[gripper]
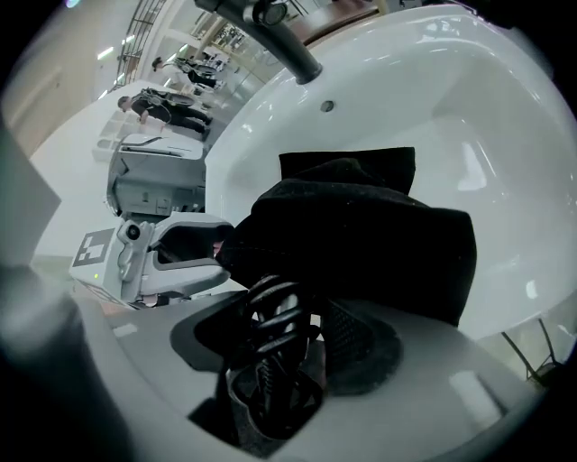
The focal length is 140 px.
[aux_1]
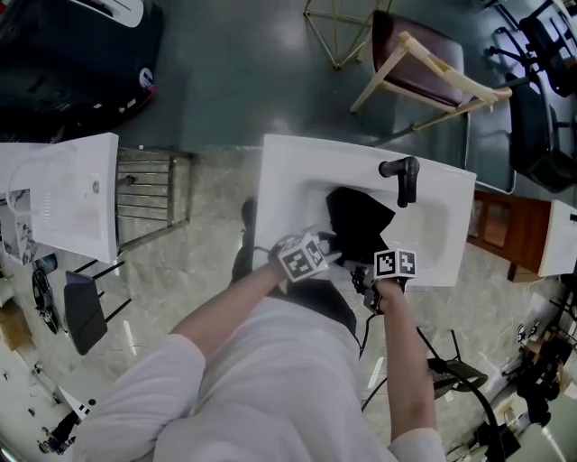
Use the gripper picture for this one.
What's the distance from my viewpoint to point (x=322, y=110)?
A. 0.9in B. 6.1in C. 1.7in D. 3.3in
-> B. 6.1in
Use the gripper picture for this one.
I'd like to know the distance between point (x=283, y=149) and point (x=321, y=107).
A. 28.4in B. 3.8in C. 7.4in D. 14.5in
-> B. 3.8in
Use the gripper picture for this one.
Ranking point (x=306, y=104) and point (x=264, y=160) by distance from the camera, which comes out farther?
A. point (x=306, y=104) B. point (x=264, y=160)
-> B. point (x=264, y=160)
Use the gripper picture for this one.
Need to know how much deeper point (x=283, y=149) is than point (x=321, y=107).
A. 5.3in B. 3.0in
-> B. 3.0in
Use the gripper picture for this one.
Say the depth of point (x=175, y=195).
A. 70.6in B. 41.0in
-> B. 41.0in
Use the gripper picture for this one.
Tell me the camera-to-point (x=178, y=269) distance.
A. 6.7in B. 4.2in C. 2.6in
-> B. 4.2in
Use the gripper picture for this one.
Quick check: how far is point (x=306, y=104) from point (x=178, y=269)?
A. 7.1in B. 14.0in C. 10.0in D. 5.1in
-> C. 10.0in
